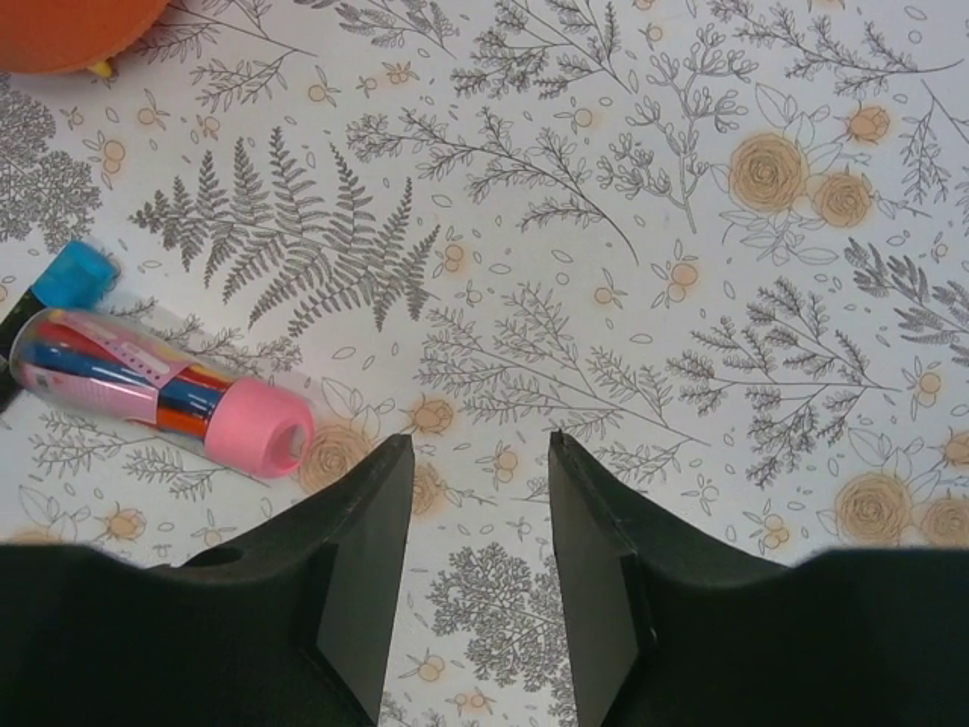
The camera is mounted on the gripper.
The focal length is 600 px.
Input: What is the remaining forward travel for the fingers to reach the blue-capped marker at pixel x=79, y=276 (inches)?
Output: approx. 5.5 inches
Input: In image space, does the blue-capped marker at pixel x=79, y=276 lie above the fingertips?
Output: yes
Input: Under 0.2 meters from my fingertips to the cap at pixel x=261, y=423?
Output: yes
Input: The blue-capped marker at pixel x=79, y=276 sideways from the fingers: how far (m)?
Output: left by 0.199 meters
